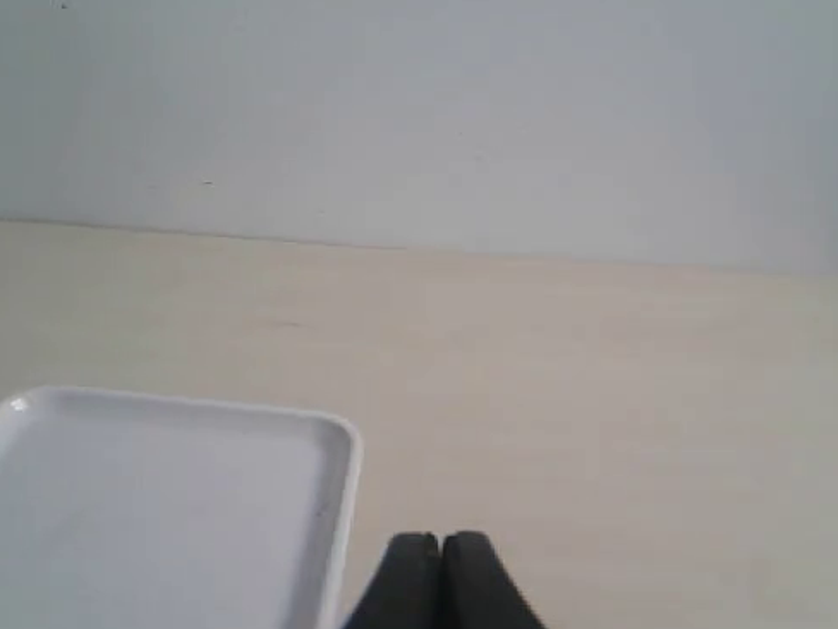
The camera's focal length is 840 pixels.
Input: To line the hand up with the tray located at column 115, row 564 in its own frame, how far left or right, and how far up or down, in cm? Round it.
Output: 14 centimeters to the left, 14 centimeters down
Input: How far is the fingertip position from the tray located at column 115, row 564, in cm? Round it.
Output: 29 centimeters
